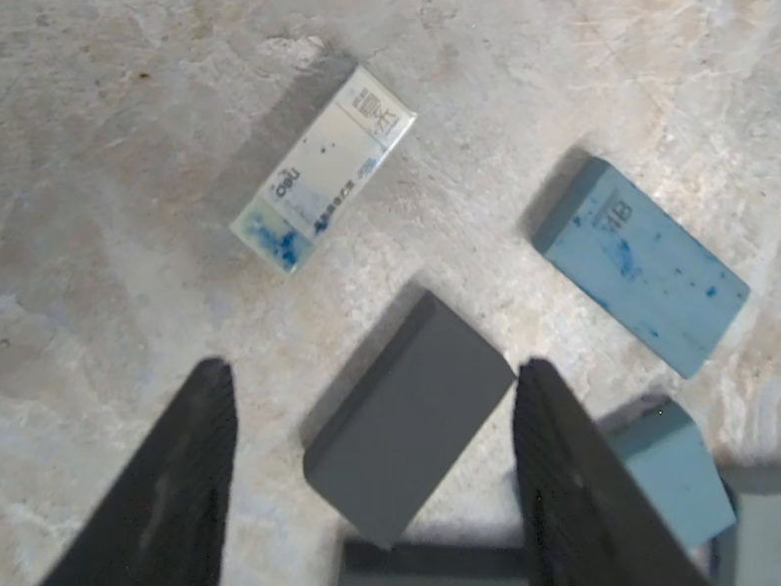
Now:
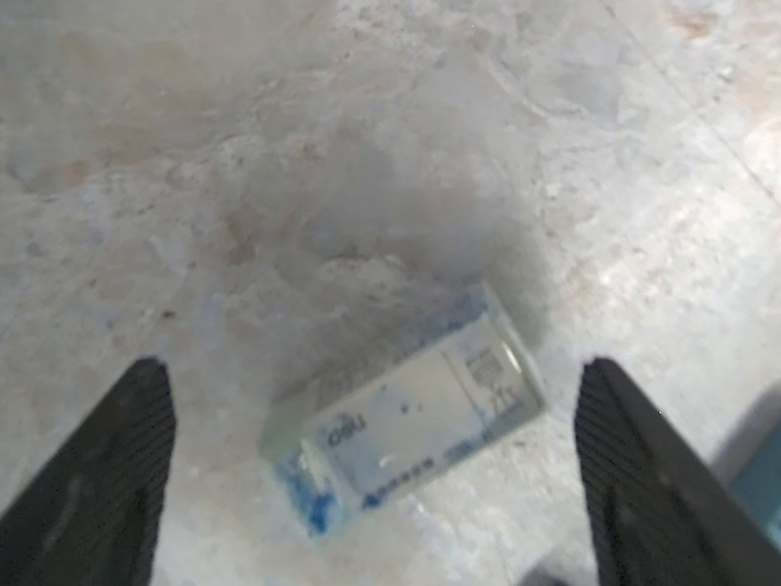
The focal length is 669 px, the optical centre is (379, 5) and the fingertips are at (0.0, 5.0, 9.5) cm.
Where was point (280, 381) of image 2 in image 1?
[226, 131]
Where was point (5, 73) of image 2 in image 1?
out of view
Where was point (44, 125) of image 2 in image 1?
out of view
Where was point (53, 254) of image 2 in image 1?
[57, 25]
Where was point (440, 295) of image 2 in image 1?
[347, 68]
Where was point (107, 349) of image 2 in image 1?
[94, 101]
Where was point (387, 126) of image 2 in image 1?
out of view
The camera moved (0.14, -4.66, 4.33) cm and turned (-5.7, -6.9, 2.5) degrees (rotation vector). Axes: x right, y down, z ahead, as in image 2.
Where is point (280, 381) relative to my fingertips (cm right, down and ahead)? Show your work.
In image 1: (226, 131)
Lens distortion: small
Corrected for the turn = (226, 131) rotated by (5.7, 6.9, -2.5) degrees = (314, 66)
Parallax in y = 66 - 381 = -315 px
Pixels from centre = 66 - 5 = 61 px
Depth = (focal length * move down - pixels from centre * move ahead) / parallax = (669 * (-4.66) - 61 * 4.33) / (-315) = (-3117.54 - 264.13) / (-315) = -3381.67 / (-315) = 10.7 cm
Right of the camera ≈ -1.6 cm
Down from the camera ≈ 5.6 cm
From the fingertips = (right, down, depth) - fingertips = (-1.6, 5.6, 10.7) - (0.0, 5.0, 9.5) = (-1.6, 0.6, 1.2) cm
Between the fingers? maybe
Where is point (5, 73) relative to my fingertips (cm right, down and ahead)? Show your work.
In image 1: out of view, so can't triangulate
Depth ≈ 10.8 cm
Right of the camera = (x - centre x) * depth / focal length = (5 - 379) * 10.8 / 669 = -6.0 cm
Down from the camera = (y - centre y) * depth / focal length = (73 - 5) * 10.8 / 669 = 1.1 cm
From the fingertips = (right, down, depth) - fingertips = (-6.0, 1.1, 10.8) - (0.0, 5.0, 9.5) = (-6.0, -3.9, 1.3) cm
Between the fingers? no
